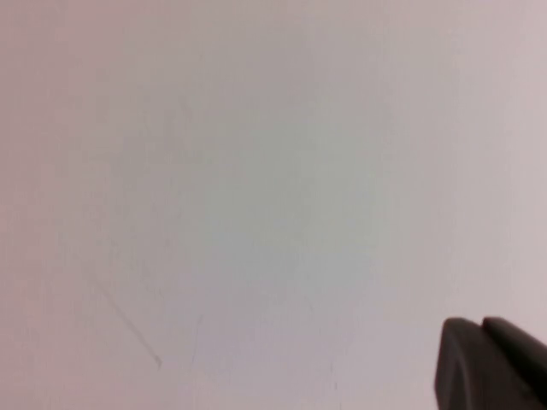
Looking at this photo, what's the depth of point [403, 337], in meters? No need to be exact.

0.33

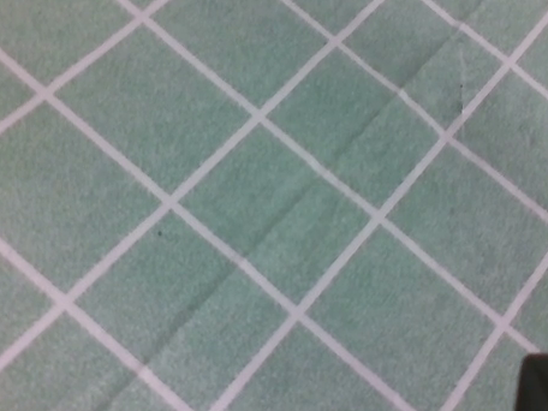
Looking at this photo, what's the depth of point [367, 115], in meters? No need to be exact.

0.23

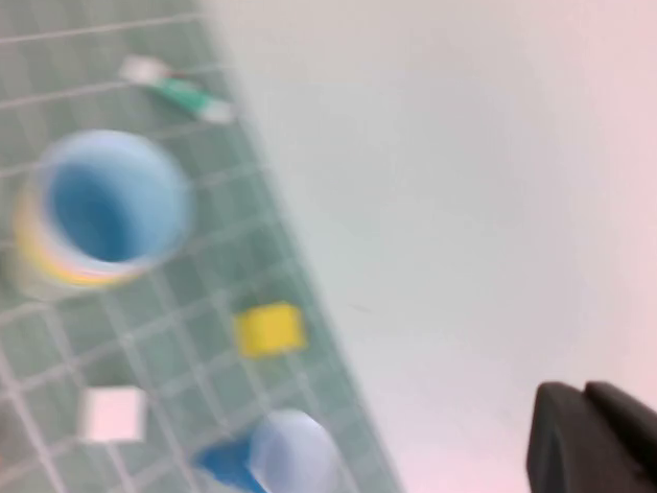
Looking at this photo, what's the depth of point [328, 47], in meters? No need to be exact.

0.50

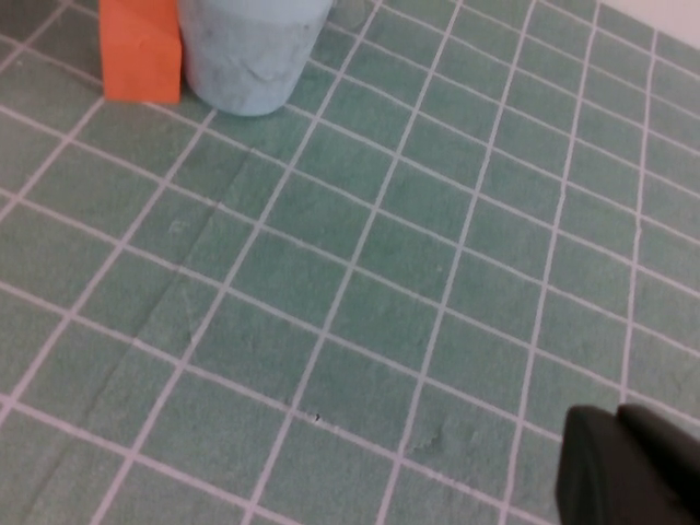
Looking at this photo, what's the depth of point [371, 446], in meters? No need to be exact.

0.28

